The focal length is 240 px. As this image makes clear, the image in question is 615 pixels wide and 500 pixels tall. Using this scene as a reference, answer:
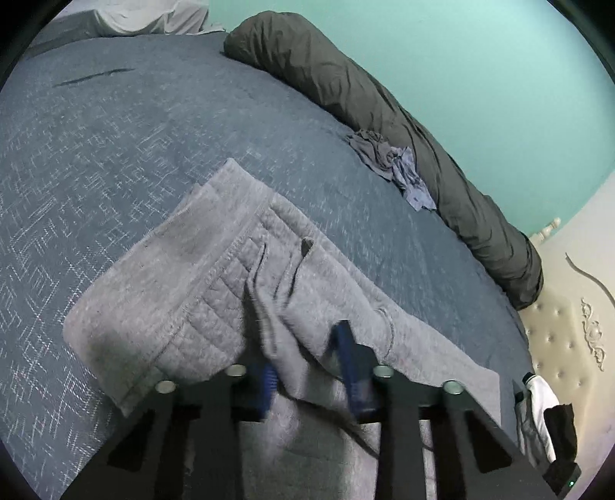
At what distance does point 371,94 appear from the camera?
579 mm

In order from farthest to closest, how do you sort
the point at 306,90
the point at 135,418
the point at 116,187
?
the point at 306,90 → the point at 116,187 → the point at 135,418

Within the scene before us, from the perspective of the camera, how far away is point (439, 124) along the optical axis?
0.77 meters

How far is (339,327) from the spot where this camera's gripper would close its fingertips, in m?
0.02

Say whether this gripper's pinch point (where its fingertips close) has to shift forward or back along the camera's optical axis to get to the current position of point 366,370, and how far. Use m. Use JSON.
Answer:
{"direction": "back", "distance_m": 0.051}

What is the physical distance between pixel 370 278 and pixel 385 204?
0.764 ft

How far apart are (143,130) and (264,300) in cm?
22.7

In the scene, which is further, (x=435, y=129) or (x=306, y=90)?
(x=435, y=129)

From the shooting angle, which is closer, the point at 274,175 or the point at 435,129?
the point at 274,175

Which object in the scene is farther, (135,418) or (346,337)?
(346,337)

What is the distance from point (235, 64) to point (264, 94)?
0.684ft

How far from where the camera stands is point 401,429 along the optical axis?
0.05m

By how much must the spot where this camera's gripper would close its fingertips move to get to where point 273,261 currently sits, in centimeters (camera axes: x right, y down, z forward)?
(-2.0, -3.4, 0.4)

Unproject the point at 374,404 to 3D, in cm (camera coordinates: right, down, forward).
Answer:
(2.1, 4.6, 6.4)

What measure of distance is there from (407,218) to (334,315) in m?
0.44

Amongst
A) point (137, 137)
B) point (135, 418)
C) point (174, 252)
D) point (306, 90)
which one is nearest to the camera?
point (135, 418)

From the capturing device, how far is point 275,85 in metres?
0.51

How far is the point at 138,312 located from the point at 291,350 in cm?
7.6

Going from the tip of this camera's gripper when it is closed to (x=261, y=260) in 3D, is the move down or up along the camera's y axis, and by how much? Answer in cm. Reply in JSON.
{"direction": "up", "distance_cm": 3.5}

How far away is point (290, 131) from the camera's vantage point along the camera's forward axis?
1.237 feet

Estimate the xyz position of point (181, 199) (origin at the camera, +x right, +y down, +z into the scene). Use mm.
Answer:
(-103, -50, 166)

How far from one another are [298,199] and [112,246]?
20.1 cm

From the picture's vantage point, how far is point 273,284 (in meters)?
0.13

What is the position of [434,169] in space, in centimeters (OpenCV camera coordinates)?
(43.1, -31.2, 67.9)

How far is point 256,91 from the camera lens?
0.42 metres

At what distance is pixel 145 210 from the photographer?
140mm

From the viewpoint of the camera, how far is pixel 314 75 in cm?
52.6
